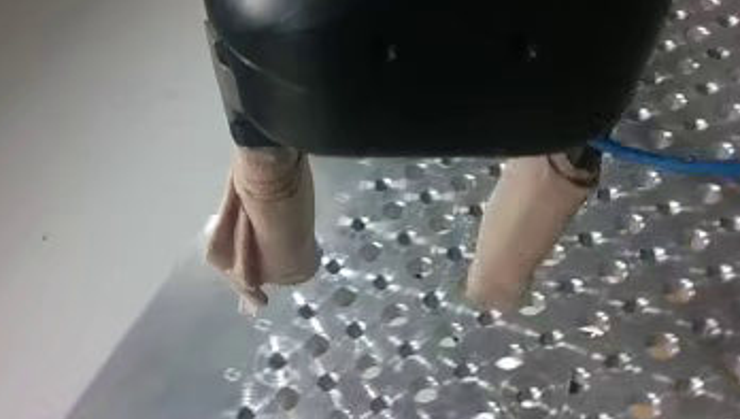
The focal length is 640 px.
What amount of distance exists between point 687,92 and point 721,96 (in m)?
0.012

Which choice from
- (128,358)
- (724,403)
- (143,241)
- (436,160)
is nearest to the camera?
(724,403)

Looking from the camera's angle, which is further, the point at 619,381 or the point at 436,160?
the point at 436,160

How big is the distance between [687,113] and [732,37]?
46 mm

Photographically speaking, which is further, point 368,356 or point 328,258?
point 328,258

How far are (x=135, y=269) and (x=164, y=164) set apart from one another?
59 mm

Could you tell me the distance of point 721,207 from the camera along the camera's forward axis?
21.4cm

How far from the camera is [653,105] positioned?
0.246 m

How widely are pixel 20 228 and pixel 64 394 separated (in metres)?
0.102

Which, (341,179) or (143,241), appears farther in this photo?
(143,241)

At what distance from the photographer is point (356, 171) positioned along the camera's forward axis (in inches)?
10.19

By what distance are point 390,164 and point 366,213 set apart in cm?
2.5

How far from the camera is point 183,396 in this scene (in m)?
0.214

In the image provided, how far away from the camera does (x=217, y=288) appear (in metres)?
0.238

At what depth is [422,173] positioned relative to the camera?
0.823 ft

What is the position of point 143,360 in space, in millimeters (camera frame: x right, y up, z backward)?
(-79, -53, -226)

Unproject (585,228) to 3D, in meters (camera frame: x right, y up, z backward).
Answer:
(0.073, -0.007, -0.220)

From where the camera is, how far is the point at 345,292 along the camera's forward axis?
0.226 m

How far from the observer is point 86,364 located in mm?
245

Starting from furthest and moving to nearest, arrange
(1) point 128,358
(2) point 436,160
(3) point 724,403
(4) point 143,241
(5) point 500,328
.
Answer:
1. (4) point 143,241
2. (2) point 436,160
3. (1) point 128,358
4. (5) point 500,328
5. (3) point 724,403

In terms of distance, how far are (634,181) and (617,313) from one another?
5.4 cm

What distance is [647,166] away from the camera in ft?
0.754

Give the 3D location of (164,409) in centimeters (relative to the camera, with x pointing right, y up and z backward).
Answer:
(-6.8, -6.6, -21.2)
